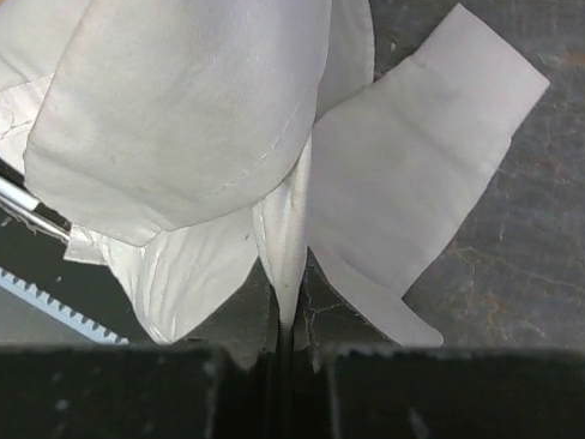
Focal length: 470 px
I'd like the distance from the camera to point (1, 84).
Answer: 282 millimetres
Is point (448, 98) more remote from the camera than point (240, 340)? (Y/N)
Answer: Y
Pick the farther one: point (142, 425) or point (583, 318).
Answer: Point (583, 318)
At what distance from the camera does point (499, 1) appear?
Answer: 358 millimetres
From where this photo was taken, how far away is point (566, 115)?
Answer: 370 millimetres
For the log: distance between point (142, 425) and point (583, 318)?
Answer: 447 millimetres
